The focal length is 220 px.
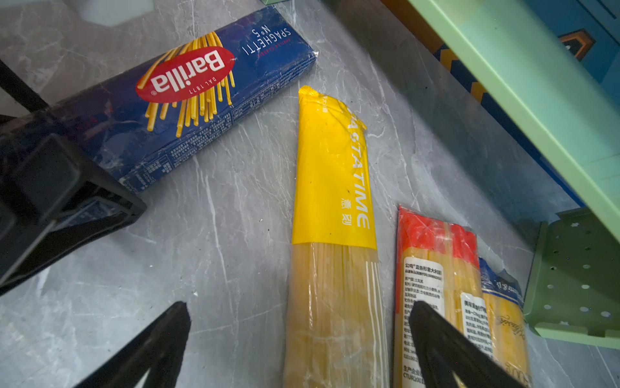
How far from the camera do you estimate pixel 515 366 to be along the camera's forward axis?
192 mm

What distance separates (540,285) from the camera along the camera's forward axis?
0.28 m

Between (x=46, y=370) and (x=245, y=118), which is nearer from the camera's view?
(x=46, y=370)

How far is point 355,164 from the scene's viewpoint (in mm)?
212

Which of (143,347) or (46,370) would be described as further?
(46,370)

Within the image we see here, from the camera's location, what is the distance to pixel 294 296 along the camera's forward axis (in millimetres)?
166

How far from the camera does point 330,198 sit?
187 millimetres

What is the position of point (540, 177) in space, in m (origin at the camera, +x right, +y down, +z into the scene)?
(0.427, -0.016, 0.388)

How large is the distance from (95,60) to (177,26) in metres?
0.08

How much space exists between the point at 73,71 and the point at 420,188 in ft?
1.19

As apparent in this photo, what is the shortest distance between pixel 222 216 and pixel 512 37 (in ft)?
0.97

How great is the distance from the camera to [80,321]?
134mm

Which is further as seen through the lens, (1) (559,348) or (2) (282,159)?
(1) (559,348)

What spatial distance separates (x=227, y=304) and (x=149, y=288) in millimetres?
53

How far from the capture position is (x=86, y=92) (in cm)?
14.0

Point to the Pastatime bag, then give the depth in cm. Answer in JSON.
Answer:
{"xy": [331, 168], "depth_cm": 19.9}

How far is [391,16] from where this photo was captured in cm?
39.4

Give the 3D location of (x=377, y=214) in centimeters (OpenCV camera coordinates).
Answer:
(8.3, 2.8, 23.9)
